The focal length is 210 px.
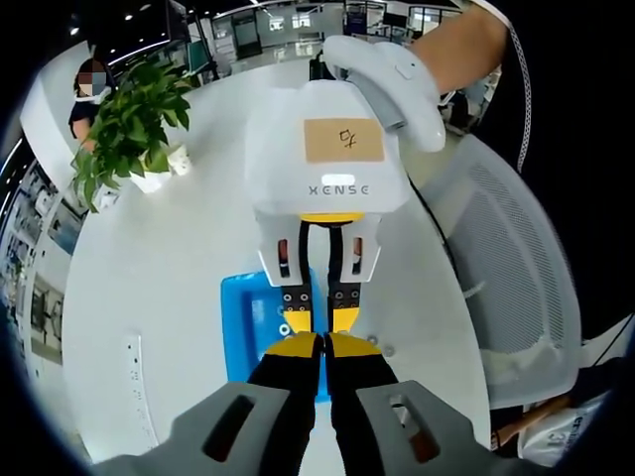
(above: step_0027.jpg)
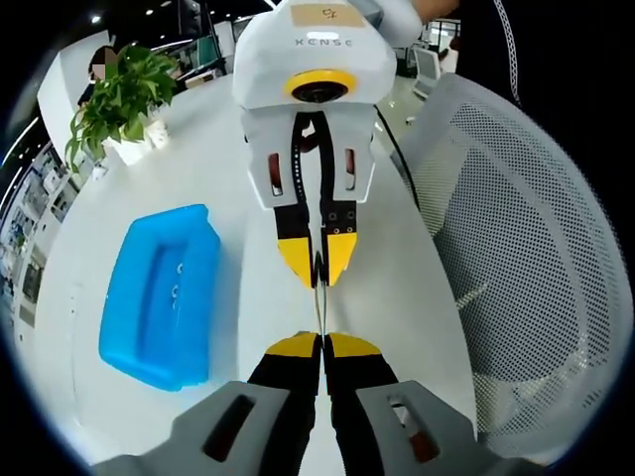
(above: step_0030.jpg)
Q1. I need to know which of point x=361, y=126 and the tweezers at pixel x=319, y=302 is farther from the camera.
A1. tweezers at pixel x=319, y=302

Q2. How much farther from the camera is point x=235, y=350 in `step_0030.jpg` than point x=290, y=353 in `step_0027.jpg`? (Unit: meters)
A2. 0.067

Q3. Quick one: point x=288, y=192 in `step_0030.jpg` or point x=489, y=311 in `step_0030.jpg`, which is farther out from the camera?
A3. point x=489, y=311 in `step_0030.jpg`

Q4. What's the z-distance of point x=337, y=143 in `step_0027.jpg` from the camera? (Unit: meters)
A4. 0.061

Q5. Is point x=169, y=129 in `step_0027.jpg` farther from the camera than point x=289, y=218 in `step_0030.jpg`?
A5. yes

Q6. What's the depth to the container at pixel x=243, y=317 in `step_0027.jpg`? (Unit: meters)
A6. 0.268

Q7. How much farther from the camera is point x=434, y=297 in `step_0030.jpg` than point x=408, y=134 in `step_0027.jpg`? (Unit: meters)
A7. 0.096

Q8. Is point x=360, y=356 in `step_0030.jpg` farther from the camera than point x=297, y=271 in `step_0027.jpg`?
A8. no

